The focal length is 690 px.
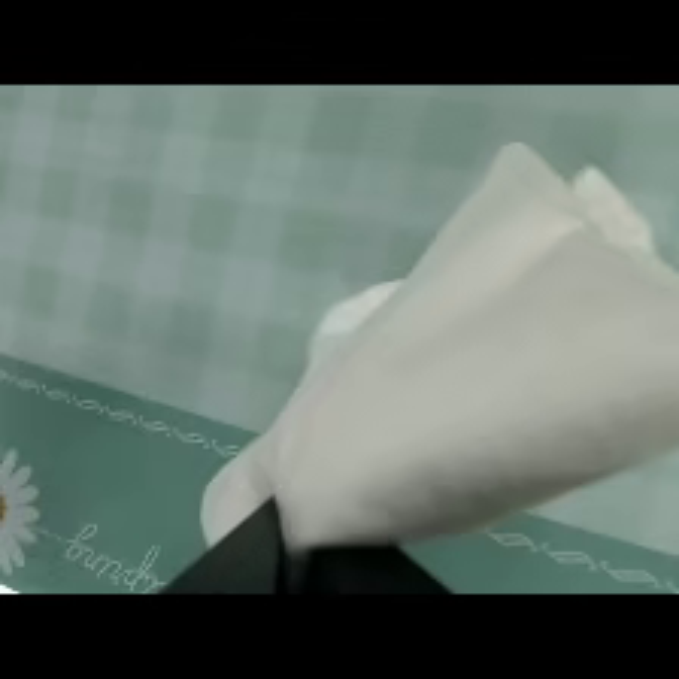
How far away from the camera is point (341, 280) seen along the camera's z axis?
480 millimetres

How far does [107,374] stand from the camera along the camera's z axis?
571 millimetres

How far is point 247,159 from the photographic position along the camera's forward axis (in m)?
0.508

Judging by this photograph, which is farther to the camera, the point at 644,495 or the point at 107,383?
the point at 107,383

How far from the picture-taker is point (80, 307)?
0.581 metres

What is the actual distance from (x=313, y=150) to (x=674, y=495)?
316 millimetres

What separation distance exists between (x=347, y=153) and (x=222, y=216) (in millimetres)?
106

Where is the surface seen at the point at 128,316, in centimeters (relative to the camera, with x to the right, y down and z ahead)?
(-13.4, -4.9, 56.0)

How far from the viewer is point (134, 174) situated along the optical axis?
0.554 meters

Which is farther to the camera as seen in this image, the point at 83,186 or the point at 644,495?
the point at 83,186

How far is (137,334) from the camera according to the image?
0.557 m

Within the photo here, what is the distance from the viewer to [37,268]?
594mm

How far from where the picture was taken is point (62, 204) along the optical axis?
1.907 feet

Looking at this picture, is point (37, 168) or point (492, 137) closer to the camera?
point (492, 137)

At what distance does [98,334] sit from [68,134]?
0.559ft

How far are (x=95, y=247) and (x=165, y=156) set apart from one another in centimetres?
9.4

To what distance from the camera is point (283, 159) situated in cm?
49.5

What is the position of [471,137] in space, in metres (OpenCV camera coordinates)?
(0.111, -0.151, 0.439)

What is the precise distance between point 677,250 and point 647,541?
0.544 ft

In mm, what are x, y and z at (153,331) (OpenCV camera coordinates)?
(-112, -36, 551)
